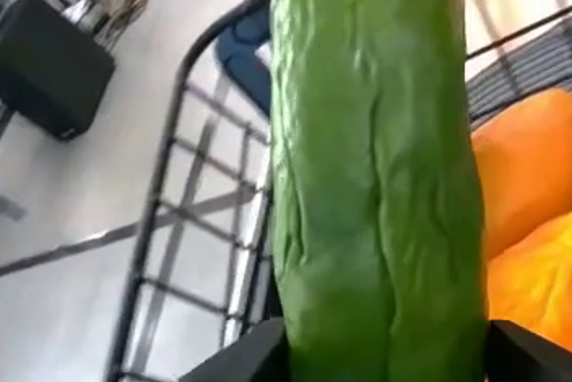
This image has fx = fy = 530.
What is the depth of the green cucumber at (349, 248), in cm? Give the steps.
Actual size ≈ 3.4 cm
Opposite edges: (274, 251), (482, 245)
Size in pixels = √((482 − 274)² + (251 − 245)²) = 208 px
Depth = focal length × actual size / size in pixels = 530 × 3.4 / 208 = 8.7 cm
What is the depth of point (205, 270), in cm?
171.9
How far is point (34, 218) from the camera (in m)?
2.552
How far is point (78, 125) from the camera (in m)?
2.643
